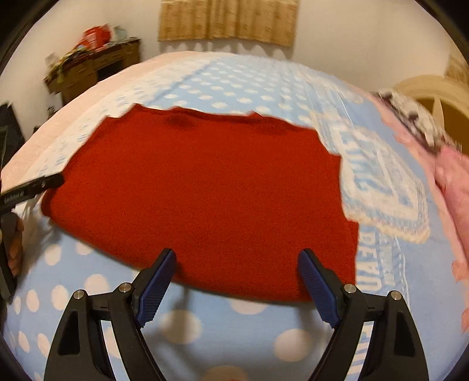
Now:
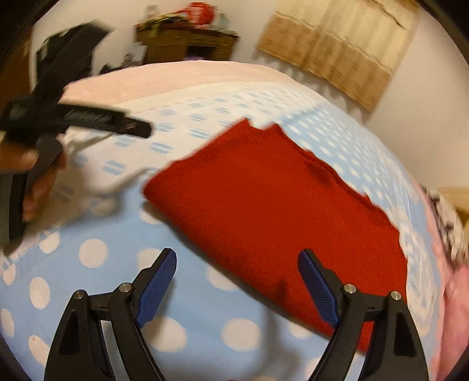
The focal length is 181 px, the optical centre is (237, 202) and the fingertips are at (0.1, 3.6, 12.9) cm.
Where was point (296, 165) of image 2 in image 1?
[156, 127]
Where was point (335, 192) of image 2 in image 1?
[199, 128]
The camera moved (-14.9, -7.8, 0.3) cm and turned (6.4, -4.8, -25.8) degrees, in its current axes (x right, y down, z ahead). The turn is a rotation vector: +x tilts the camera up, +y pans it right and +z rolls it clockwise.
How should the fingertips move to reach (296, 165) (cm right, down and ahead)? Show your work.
In image 1: (156, 127)
Lens distortion: too large to triangulate
Estimated depth ≈ 26.3 cm
Right of the camera ≈ 9.1 cm
Down from the camera ≈ -5.6 cm
From the fingertips = (right, down, depth) − fingertips = (9.1, -5.6, 26.3) − (0.1, 3.6, 12.9) = (9.0, -9.2, 13.4) cm
Would the fingertips close on that exact spot? no
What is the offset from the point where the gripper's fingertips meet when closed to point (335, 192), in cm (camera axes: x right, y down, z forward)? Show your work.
In image 1: (199, 128)
Lens distortion: too large to triangulate
Estimated depth ≈ 26.0 cm
Right of the camera ≈ 15.9 cm
Down from the camera ≈ -1.6 cm
From the fingertips = (right, down, depth) − fingertips = (15.9, -1.6, 26.0) − (0.1, 3.6, 12.9) = (15.8, -5.2, 13.1) cm
Would the fingertips close on that exact spot? no
